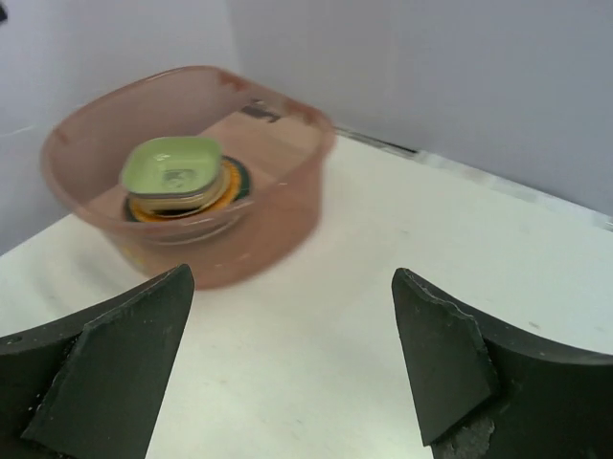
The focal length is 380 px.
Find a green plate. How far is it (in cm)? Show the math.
Location: (167, 166)
Opposite edges: (124, 169), (220, 164)
Size in the image = sqrt((220 - 124)^2 + (169 - 164)^2) = 96 px
Actual size: about 14.5 cm
Distance = focal length * actual size / size in the image = 380 * 14.5 / 96 = 57.4 cm
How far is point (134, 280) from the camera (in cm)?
54.8
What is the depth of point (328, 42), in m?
0.706
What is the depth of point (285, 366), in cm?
44.0
